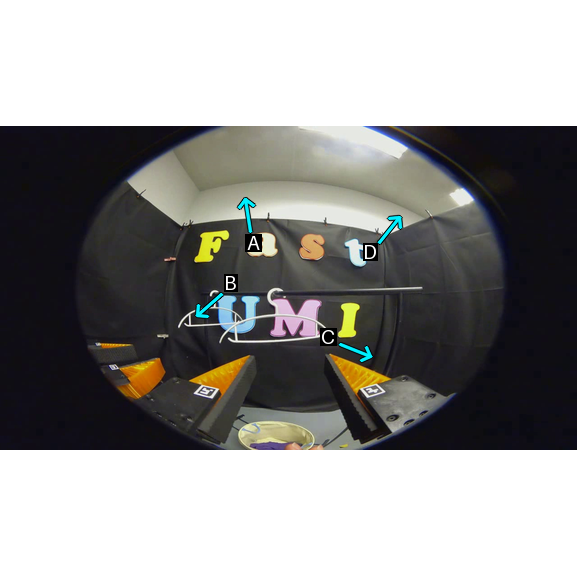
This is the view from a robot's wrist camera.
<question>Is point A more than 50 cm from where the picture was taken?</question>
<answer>yes</answer>
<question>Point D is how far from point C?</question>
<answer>The distance of point C from point D is about 223.0 cm.</answer>
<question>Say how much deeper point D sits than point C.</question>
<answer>In this image, point D is behind point C by roughly 47.9 cm.</answer>
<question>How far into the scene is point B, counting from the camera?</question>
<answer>The estimated depth of point B from the camera is 94.2 cm.</answer>
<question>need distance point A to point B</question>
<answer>Point B lies at a distance from point A of about 150.0 cm.</answer>
